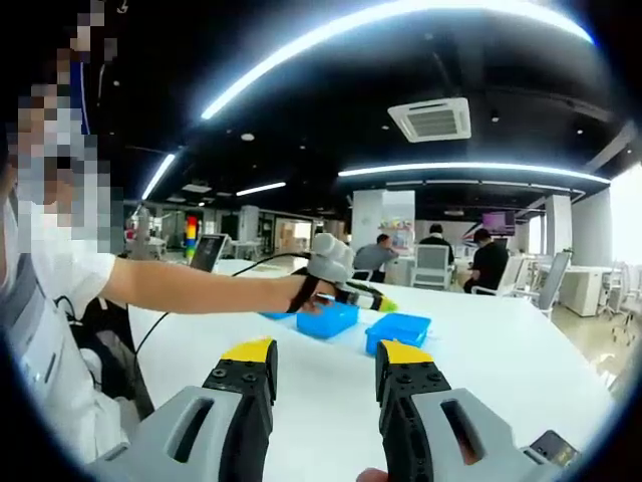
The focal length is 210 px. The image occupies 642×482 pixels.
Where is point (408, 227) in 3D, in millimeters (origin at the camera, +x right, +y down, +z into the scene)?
(1651, -322, 3951)

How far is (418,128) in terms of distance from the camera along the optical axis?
7.222 ft

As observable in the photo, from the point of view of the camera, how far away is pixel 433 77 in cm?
146.0

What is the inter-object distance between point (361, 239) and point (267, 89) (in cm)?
351.5

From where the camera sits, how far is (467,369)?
1.005ft

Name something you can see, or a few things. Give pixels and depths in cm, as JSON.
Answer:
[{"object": "blue bins", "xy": [399, 329], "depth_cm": 52.9}]

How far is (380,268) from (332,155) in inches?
87.16

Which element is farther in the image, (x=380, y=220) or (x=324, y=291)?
(x=380, y=220)

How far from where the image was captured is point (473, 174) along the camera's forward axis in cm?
369.4

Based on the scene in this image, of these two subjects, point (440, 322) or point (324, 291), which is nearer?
point (324, 291)

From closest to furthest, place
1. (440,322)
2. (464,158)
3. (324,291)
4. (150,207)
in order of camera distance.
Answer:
(324,291) → (440,322) → (464,158) → (150,207)

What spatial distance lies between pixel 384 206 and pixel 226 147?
3411 millimetres

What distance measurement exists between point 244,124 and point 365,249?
271.2 centimetres

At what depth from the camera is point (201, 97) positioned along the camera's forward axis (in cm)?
193.9

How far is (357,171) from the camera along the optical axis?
4.193 meters

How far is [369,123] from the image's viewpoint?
2582 millimetres

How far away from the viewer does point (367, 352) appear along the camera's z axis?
1.403 ft

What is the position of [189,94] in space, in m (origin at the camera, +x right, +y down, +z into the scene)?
(-1.771, -1.941, 1.817)
